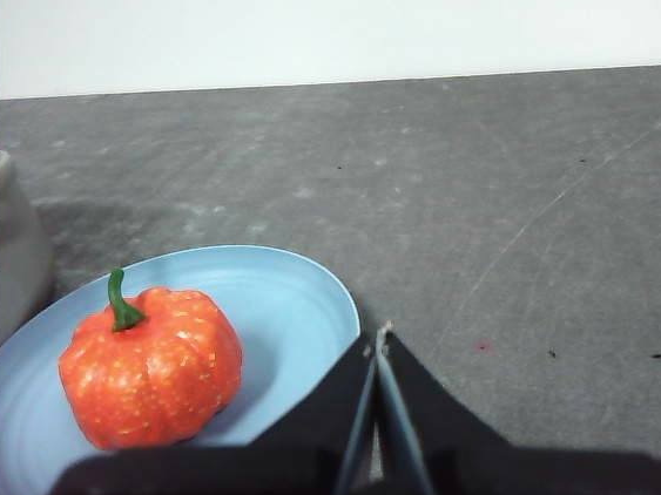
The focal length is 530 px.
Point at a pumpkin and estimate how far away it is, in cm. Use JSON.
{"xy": [152, 367], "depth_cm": 23.0}
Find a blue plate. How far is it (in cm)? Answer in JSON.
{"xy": [287, 297], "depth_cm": 33.7}
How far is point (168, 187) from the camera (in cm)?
50.9
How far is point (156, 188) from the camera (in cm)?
50.9
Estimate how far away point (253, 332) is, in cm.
32.0
